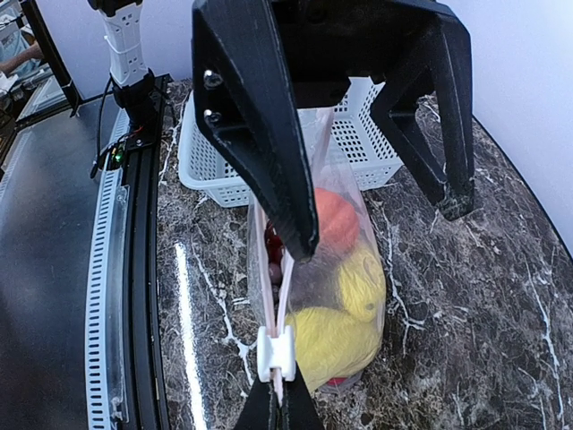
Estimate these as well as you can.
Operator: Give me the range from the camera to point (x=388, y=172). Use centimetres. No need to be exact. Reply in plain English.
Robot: Point (x=388, y=172) is at a depth of 43 cm.
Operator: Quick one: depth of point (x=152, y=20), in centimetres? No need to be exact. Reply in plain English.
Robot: Point (x=152, y=20) is at a depth of 63 cm.
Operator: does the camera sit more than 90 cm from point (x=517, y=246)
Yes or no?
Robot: No
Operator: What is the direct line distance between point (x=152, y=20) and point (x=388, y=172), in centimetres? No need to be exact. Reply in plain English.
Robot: The distance from point (x=152, y=20) to point (x=388, y=172) is 68 cm.
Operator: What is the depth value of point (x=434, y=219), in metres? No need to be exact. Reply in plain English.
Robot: Seen from the camera, point (x=434, y=219) lies at a depth of 0.46 m.
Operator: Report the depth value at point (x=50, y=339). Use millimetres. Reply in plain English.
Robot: From where the picture was taken, point (x=50, y=339) is about 368 mm away.
